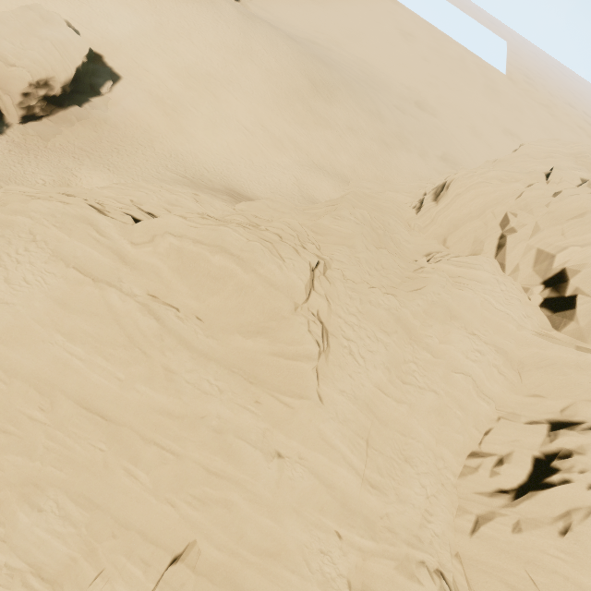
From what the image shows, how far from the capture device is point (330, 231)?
716 inches

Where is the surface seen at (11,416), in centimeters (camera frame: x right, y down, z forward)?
(-1180, 505, 1228)

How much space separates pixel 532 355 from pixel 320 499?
13138 mm

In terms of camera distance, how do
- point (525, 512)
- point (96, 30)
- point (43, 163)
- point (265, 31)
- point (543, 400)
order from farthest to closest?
point (265, 31) → point (96, 30) → point (43, 163) → point (543, 400) → point (525, 512)

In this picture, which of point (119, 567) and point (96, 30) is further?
point (96, 30)

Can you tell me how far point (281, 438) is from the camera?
10.9 metres

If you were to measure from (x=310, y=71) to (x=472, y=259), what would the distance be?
146ft

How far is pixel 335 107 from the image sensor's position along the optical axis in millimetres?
46281

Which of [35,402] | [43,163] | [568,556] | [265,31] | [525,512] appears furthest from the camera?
[265,31]

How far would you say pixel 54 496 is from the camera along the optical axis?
42.7ft

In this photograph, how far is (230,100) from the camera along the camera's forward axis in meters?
36.2

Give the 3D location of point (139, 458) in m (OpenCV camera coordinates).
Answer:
(-6.53, 6.84, 12.40)

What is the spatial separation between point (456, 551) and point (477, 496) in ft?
7.70

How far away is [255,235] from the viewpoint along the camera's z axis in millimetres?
12438

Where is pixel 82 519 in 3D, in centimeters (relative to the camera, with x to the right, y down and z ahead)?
(-930, 979, 1291)

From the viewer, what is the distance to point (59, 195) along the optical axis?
17188 millimetres

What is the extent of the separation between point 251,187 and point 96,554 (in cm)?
3105

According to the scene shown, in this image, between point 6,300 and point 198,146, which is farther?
point 198,146

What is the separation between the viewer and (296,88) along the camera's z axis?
140ft

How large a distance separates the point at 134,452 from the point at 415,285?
626 inches

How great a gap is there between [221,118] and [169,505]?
1477 inches

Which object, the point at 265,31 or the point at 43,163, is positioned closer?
the point at 43,163

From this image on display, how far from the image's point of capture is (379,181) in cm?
4291
